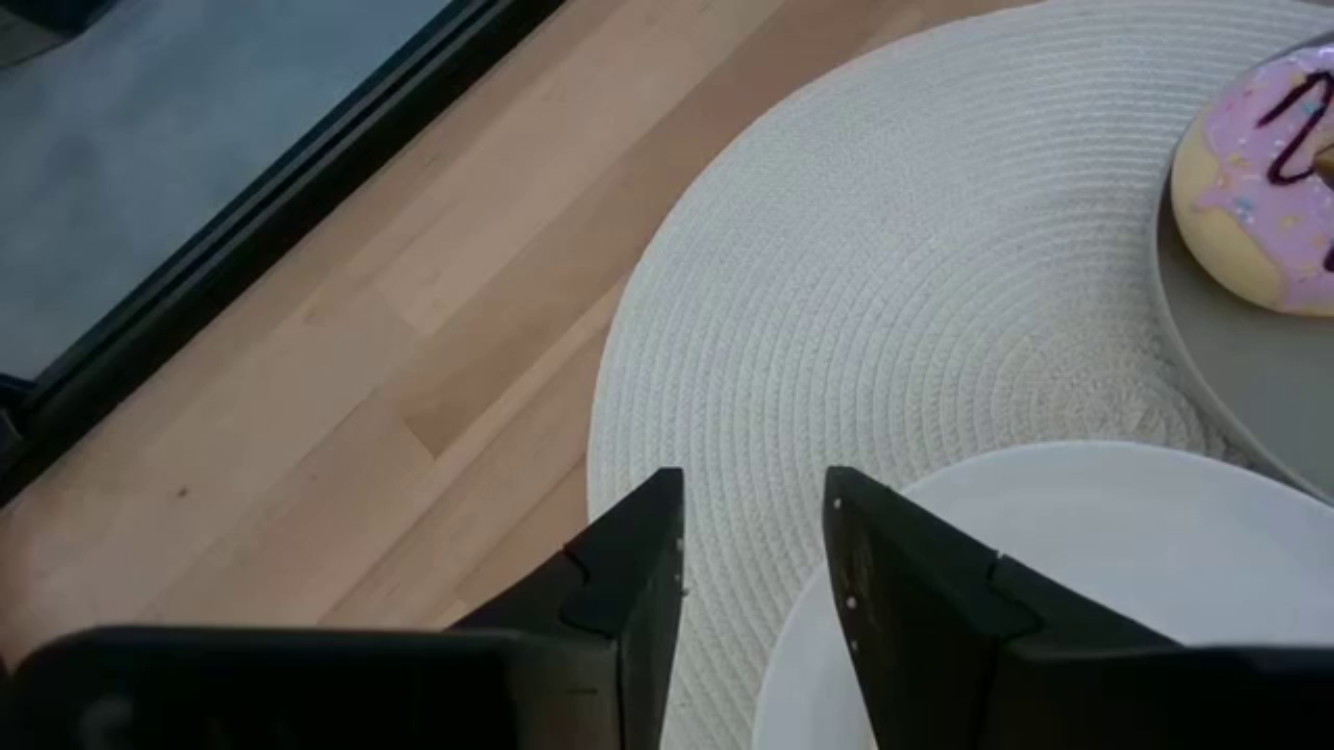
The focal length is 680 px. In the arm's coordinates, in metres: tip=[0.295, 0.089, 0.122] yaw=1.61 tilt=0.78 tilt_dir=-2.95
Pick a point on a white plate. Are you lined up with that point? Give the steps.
White plate: pixel (1178, 538)
Spot straight below the gripper: (763, 591)
Offset right in the image ≈ 0.124 m
Offset up in the image ≈ 0.011 m
Image right, in the arm's axes = (cos(yaw), sin(yaw)) = (cos(1.61), sin(1.61)) = (-0.039, 0.999)
Image up, in the arm's axes = (-sin(yaw), cos(yaw)) = (-0.999, -0.039)
Move = offset right × image right + offset up × image up = 0.124 × (-0.039, 0.999) + 0.011 × (-0.999, -0.039) = (-0.016, 0.123) m
Goal = tip + move = (0.295, 0.089) + (-0.016, 0.123) = (0.279, 0.212) m
Length of the move = √((-0.016)² + 0.123²) = 0.124 m
Lined up (within 0.02 m)? 0.124 ≥ 0.02, so no
